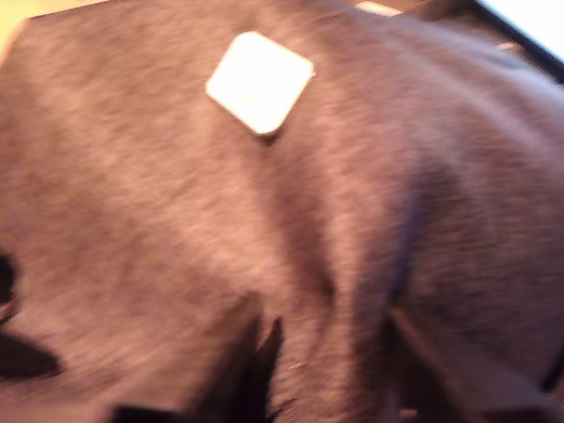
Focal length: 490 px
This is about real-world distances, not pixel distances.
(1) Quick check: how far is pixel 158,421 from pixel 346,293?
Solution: About 63 mm.
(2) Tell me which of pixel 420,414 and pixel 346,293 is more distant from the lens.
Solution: Pixel 346,293.
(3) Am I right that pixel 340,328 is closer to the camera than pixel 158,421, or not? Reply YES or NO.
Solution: NO.
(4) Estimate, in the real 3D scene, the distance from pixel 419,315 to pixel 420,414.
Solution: About 22 mm.
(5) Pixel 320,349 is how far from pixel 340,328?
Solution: About 7 mm.
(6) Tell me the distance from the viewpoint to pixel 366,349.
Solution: About 118 mm.
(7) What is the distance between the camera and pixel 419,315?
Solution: About 112 mm.
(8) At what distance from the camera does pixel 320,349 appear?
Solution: About 120 mm.
